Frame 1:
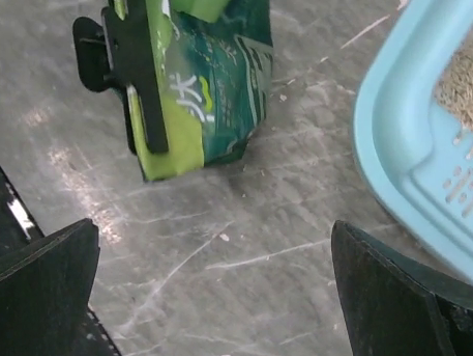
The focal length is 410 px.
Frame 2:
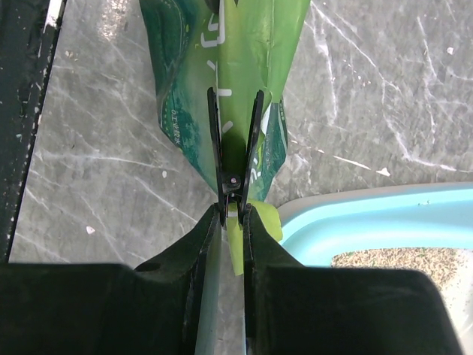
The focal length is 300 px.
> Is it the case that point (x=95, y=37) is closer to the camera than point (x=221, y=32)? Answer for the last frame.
No.
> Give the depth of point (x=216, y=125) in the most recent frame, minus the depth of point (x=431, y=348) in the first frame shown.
0.064 meters.
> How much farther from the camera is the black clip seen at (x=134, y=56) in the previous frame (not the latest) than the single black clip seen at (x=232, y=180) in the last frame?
0.054 meters.
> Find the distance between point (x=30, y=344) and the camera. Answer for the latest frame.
About 0.030 meters.
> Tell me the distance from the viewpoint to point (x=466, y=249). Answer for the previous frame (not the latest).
About 0.279 meters.
